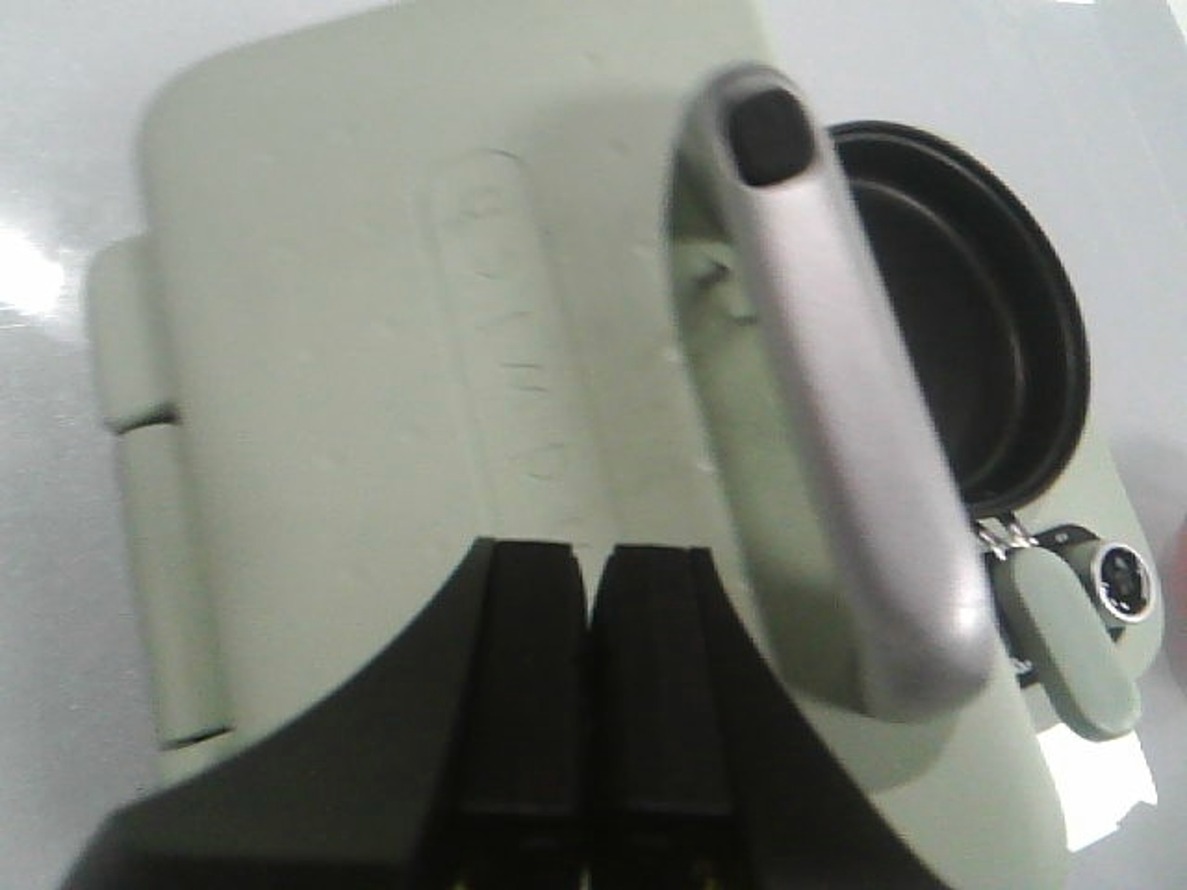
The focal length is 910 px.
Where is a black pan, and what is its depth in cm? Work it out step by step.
Position in the image: (983, 297)
Edge pixels: (923, 132), (1049, 485)
Apparent span = sqrt((1049 - 923)**2 + (485 - 132)**2) = 375 px
Real span ~ 15.7 cm
Distance from the camera = focal length * real span / apparent span = 910 * 15.7 / 375 = 38.1 cm
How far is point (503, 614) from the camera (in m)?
0.098
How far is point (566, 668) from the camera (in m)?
0.089
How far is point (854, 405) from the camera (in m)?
0.168
